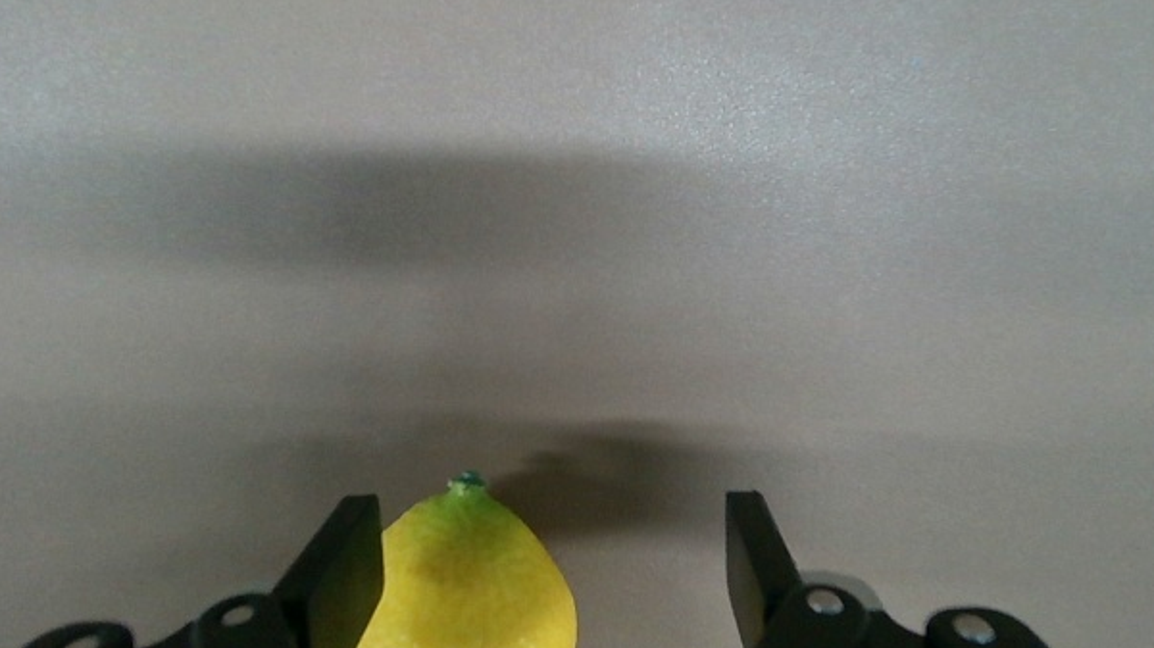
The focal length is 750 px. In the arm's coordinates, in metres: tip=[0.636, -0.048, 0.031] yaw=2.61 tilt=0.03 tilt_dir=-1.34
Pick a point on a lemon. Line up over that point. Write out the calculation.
Lemon: at (472, 625)
Going straight down, the gripper lands at: (563, 456)
Offset right in the image ~ -0.016 m
Offset up in the image ~ -0.015 m
Image right, in the arm's axes = (cos(yaw), sin(yaw)) = (cos(2.61), sin(2.61)) = (-0.862, 0.507)
Image up, in the arm's axes = (-sin(yaw), cos(yaw)) = (-0.507, -0.862)
Move = offset right * image right + offset up * image up = -0.016 * (-0.862, 0.507) + (-0.015) * (-0.507, -0.862) = (0.021, 0.005) m
New position = tip + move = (0.636, -0.048) + (0.021, 0.005) = (0.657, -0.043) m
Length of the move = sqrt(0.021**2 + 0.005**2) = 0.022 m
Already lined up (within 0.02 m)? 0.022 >= 0.02, so no
